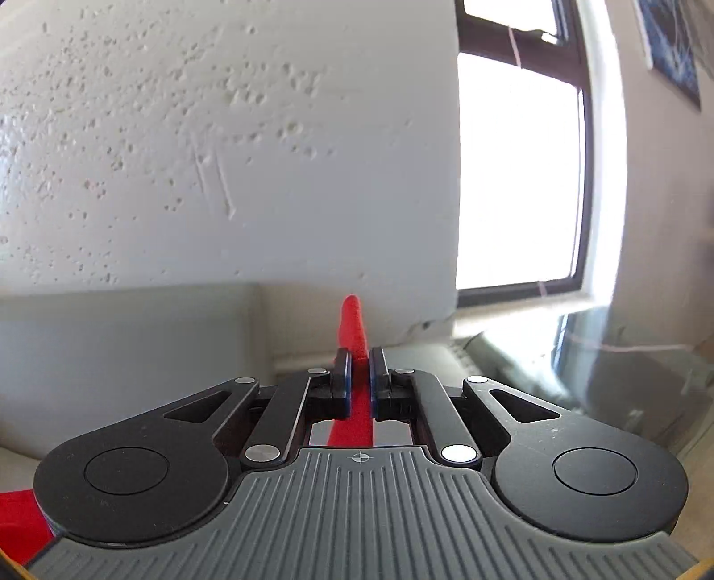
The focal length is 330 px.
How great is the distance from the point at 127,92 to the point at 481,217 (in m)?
0.762

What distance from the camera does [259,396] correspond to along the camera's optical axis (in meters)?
0.083

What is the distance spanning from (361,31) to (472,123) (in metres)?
0.311

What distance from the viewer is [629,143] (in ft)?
2.034

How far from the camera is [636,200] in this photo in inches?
27.13

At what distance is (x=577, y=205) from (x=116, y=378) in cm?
107.8

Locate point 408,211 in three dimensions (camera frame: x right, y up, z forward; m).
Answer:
(0.074, 0.124, 0.564)

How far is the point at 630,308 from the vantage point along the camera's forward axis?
78.6 cm

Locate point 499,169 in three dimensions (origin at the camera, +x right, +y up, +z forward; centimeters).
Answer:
(30.6, 25.7, 68.5)

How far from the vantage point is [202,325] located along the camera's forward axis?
409 mm

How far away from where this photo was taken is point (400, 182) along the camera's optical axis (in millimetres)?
547

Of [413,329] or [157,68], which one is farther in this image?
[413,329]

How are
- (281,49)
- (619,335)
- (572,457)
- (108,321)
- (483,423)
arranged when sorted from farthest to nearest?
(619,335), (281,49), (108,321), (483,423), (572,457)

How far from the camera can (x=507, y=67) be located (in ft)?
1.972

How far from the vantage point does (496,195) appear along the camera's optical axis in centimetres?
70.5

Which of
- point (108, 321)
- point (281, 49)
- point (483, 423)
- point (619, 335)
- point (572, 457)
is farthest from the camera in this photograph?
point (619, 335)

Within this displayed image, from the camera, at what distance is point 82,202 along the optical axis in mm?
417

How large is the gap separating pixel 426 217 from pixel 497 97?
0.360 m

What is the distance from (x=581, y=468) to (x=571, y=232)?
926mm

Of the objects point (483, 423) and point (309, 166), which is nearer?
point (483, 423)

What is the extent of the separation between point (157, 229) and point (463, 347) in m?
0.607

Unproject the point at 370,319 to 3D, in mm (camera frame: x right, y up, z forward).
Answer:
(9, -65, 601)

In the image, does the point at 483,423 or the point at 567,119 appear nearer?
the point at 483,423
